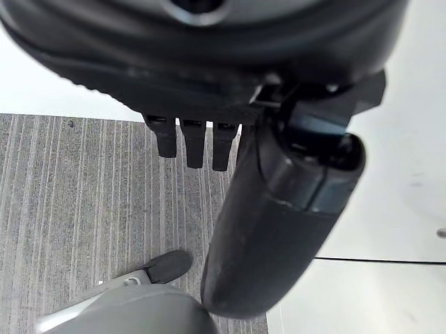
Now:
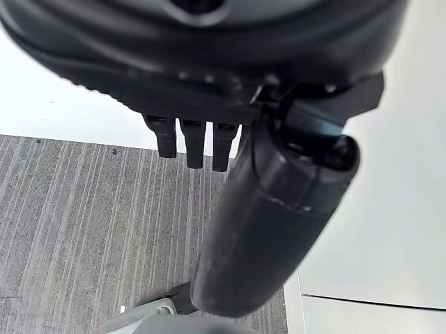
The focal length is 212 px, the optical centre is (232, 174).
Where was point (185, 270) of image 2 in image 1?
[161, 242]
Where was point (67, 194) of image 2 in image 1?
[24, 173]
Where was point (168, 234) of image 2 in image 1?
[141, 208]
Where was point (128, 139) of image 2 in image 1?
[85, 109]
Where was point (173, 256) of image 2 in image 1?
[149, 230]
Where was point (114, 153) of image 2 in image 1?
[71, 125]
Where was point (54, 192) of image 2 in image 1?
[10, 172]
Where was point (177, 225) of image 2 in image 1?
[150, 199]
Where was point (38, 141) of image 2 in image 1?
out of view
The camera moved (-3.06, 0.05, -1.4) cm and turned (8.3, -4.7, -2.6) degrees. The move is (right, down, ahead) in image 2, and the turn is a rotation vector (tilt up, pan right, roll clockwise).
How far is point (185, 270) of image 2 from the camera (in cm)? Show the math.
Same point in image 1: (161, 242)
Lens distortion: small
Corrected for the turn = (161, 242) rotated by (-8.3, 4.7, 2.6) degrees = (173, 272)
Shift in x = 173 - 185 = -12 px
Pixels from centre = 173 - 232 = -59 px
Depth = (focal length * move right - pixels from centre * move ahead) / shift = (212 * (-3.06) - (-59) * (-1.4)) / (-12) = (-648.72 - 82.6) / (-12) = -731.32 / (-12) = 60.9 cm
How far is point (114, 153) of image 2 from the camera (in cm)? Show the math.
Same point in image 1: (71, 125)
Lens distortion: small
Corrected for the turn = (71, 125) rotated by (-8.3, 4.7, 2.6) degrees = (102, 152)
Shift in x = 102 - 114 = -12 px
Pixels from centre = 102 - 232 = -130 px
Depth = (focal length * move right - pixels from centre * move ahead) / shift = (212 * (-3.06) - (-130) * (-1.4)) / (-12) = (-648.72 - 182) / (-12) = -830.72 / (-12) = 69.2 cm
